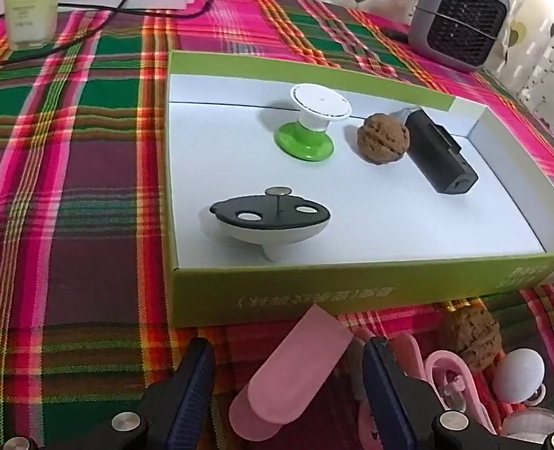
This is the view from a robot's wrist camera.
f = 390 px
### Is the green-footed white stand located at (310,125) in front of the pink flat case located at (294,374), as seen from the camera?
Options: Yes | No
No

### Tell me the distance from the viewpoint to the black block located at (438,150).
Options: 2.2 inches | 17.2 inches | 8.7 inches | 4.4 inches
8.7 inches

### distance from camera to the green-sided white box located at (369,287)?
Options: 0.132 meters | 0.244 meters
0.132 meters

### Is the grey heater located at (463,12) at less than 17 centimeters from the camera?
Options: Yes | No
No

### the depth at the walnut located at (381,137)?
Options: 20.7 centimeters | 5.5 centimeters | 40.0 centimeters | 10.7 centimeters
20.7 centimeters

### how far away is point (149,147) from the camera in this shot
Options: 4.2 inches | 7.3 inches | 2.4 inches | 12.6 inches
7.3 inches

